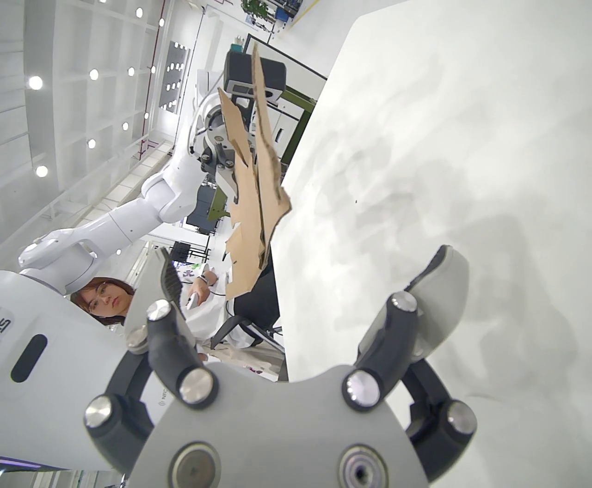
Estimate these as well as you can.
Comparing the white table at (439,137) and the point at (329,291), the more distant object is the point at (329,291).
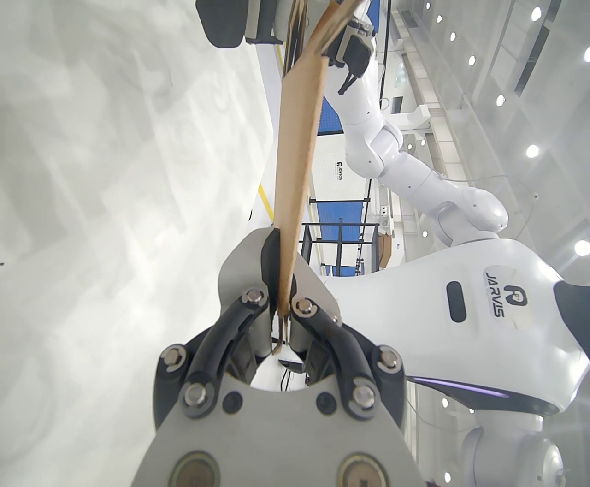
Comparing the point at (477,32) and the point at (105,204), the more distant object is the point at (477,32).
